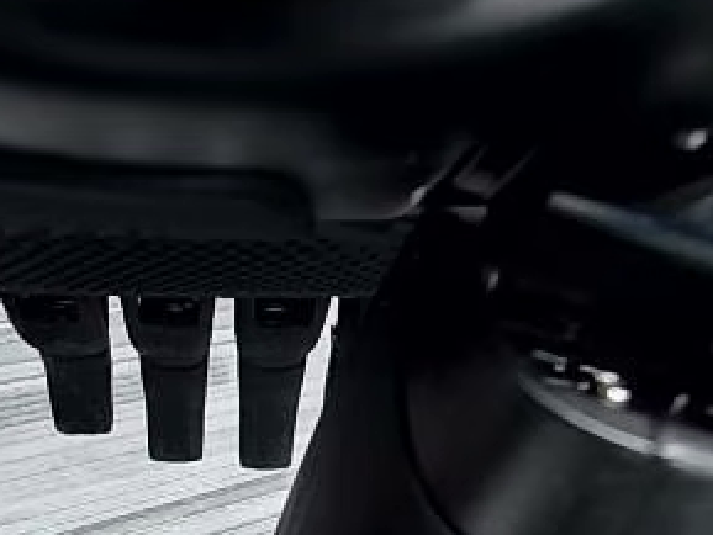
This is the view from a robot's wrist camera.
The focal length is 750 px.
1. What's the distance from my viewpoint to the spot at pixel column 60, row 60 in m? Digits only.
0.052
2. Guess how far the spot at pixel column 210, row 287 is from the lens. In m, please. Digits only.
0.080
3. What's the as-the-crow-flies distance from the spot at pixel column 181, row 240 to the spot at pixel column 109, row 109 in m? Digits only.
0.016
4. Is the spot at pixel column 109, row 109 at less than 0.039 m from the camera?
No.
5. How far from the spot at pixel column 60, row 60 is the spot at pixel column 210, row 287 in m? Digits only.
0.033
